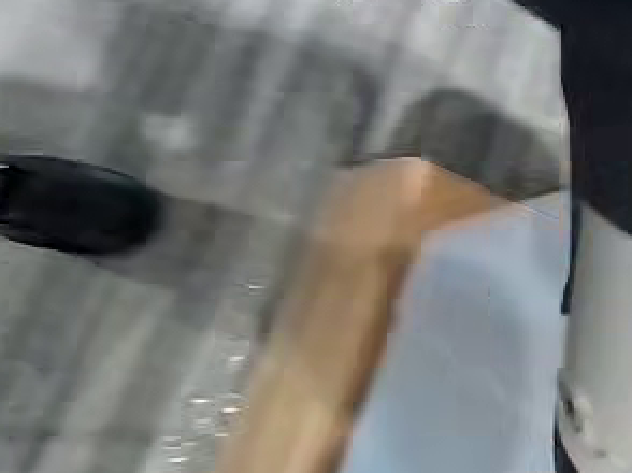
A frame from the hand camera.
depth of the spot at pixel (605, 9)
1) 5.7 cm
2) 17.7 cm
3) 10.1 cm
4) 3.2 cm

1)

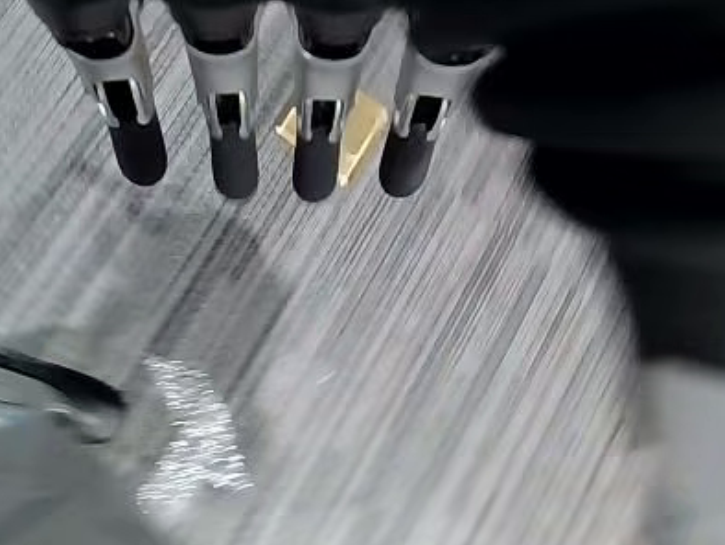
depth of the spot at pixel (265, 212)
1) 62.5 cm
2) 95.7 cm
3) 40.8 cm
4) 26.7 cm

1)

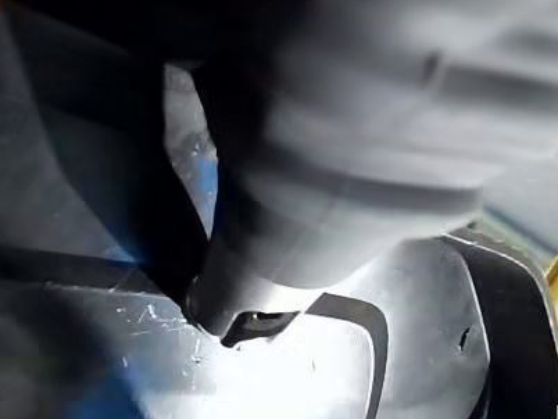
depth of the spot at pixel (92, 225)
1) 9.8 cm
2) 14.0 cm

1)

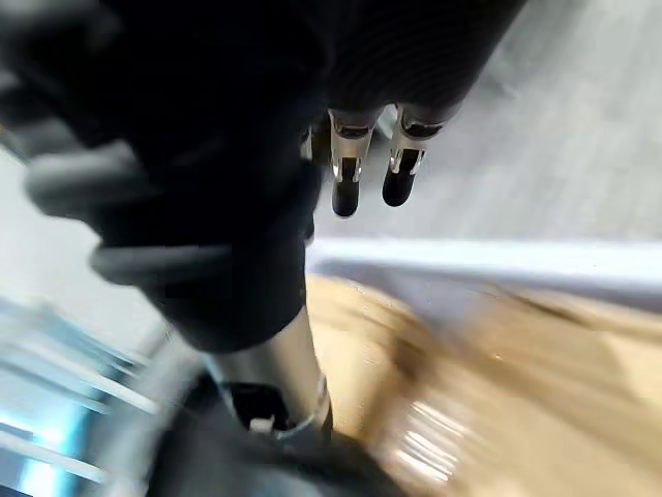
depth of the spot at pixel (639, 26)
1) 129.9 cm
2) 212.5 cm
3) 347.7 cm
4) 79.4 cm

4)

